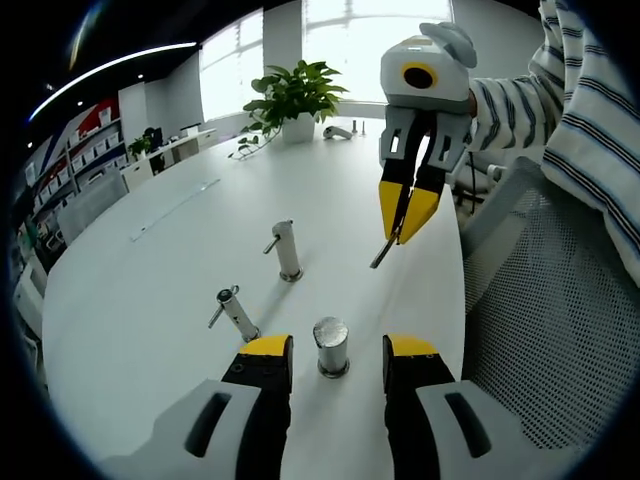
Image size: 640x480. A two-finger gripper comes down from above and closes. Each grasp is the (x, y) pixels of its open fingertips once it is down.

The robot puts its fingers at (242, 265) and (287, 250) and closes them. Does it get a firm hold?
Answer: No

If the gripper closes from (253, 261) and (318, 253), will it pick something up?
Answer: Yes

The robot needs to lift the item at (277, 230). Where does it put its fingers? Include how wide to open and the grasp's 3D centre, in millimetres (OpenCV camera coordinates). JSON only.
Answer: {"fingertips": [[266, 258], [305, 256]], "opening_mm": 40, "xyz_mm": [-48, 13, 204]}

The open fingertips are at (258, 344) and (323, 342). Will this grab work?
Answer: No

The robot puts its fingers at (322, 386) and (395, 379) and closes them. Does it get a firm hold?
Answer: No

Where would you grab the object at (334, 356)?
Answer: [[301, 354], [361, 349]]

